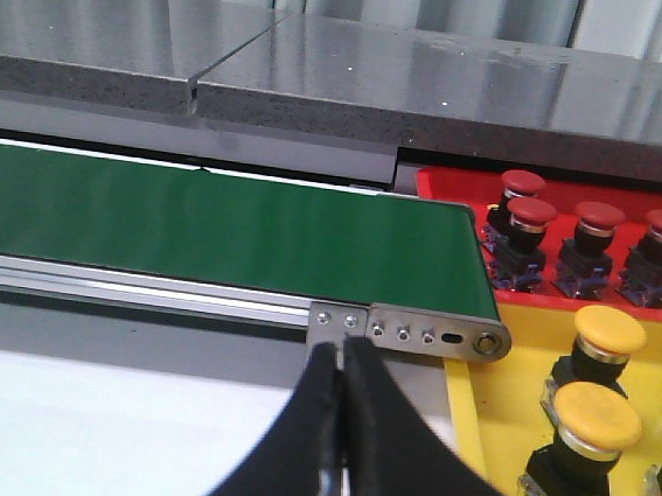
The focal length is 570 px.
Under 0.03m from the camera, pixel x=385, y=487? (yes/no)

no

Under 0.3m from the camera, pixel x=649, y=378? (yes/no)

no

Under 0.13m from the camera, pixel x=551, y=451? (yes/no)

no

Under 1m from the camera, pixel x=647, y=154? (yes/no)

yes

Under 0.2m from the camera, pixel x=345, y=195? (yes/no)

no

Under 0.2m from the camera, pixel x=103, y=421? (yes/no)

no

